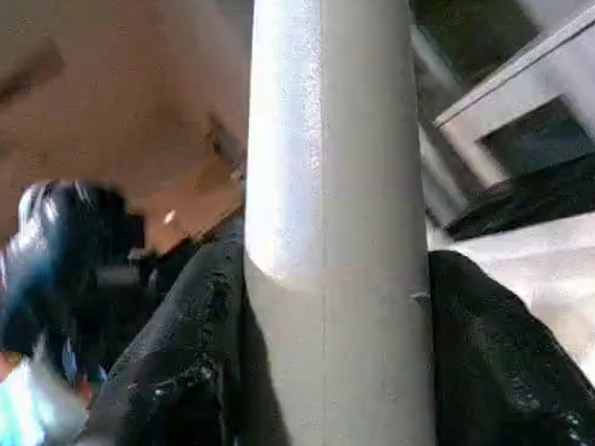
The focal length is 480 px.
the leg at pixel (331, 249) observed depth: 0.084 meters
sensor-to-point (367, 426) distance: 0.075 meters
point (346, 167) observed depth: 0.090 meters
point (346, 167) distance from the leg at pixel (331, 249): 0.016 meters
lens-to-point (379, 55) distance: 0.097 meters
d(point (357, 118), point (350, 69)): 0.011 meters
